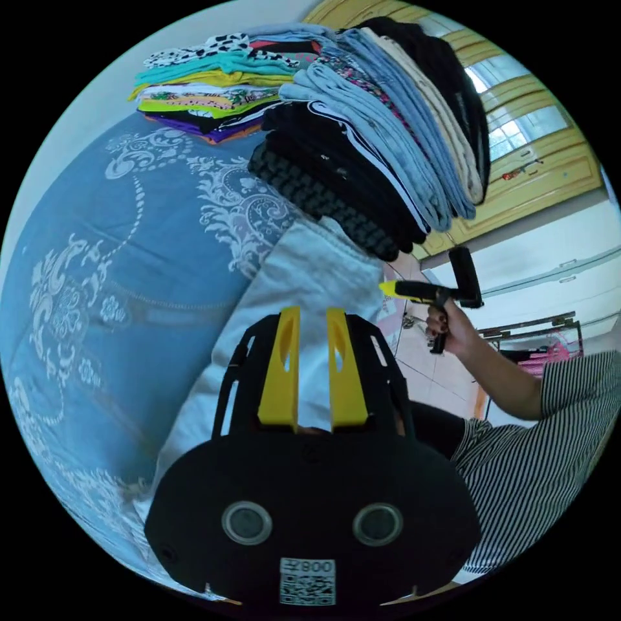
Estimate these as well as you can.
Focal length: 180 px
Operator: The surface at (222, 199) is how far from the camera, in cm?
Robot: 29.9
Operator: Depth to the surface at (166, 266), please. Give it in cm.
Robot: 24.0
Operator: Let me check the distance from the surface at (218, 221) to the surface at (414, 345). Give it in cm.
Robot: 169.6
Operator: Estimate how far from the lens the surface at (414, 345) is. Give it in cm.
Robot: 150.0
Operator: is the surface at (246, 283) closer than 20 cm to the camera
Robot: no
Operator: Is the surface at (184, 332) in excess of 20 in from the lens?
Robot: no
